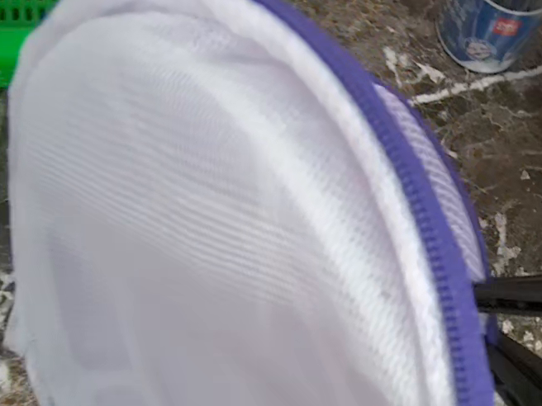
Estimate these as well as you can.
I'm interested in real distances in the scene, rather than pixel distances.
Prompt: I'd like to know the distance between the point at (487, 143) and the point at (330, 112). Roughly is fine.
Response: about 31cm

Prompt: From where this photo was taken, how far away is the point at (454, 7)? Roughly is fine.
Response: about 35cm

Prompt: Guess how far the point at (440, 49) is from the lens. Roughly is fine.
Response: about 39cm

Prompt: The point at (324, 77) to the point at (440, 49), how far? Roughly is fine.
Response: about 33cm

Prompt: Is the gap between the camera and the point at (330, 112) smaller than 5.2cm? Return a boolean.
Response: false

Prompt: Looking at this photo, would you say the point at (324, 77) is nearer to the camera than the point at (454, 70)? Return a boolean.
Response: true

